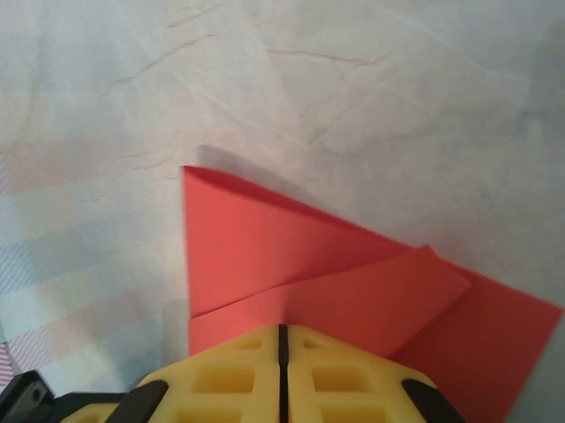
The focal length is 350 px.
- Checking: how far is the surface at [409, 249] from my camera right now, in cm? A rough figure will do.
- Close to 7 centimetres.
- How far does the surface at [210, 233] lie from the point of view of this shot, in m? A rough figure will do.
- About 0.10 metres from the camera.
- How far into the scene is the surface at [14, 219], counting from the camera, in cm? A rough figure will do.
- It's roughly 30 centimetres from the lens.
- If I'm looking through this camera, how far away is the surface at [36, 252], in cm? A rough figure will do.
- Roughly 28 centimetres.
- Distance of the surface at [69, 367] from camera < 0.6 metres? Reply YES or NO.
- YES
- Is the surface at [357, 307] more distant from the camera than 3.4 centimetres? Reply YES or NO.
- YES
